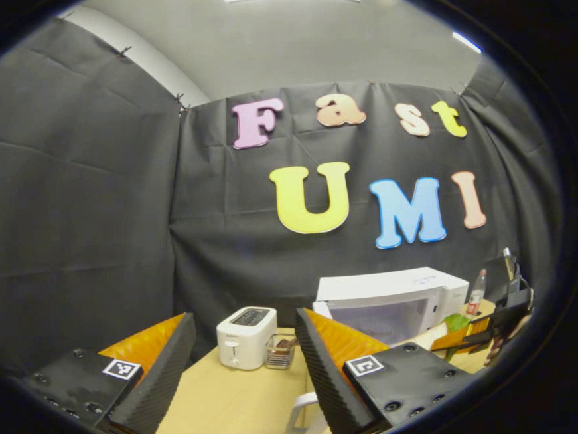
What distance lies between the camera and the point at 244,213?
35.88 inches

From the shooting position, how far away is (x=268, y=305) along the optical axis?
2.680ft

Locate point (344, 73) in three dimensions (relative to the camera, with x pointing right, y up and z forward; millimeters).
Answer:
(817, 1972, 2006)

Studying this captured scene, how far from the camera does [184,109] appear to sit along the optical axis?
1148mm

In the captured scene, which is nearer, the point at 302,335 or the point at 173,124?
the point at 302,335

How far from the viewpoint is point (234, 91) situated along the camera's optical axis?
2.399 meters

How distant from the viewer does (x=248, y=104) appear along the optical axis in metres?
1.105

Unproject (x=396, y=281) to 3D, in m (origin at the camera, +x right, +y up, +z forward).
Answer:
(0.350, -0.221, 0.582)

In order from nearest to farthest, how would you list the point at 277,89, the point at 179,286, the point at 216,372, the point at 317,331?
the point at 317,331, the point at 216,372, the point at 179,286, the point at 277,89

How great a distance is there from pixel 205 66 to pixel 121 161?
2.243 meters

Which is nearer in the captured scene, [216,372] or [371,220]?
[216,372]

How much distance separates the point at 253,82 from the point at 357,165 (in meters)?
2.286

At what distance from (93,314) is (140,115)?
1.034 meters

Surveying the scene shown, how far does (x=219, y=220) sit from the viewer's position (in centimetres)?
90.0

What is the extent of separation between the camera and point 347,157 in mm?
941

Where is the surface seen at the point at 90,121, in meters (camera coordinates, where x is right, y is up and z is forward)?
(-0.737, 0.441, 0.468)

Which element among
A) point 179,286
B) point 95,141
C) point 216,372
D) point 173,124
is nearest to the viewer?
point 216,372

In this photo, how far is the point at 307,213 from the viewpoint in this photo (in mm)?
888

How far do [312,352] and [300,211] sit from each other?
0.807 m

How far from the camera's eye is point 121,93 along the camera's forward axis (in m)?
0.608

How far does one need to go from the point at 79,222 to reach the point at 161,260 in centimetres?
42.0

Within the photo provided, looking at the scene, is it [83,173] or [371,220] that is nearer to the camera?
[83,173]

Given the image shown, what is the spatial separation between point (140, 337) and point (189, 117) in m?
1.374
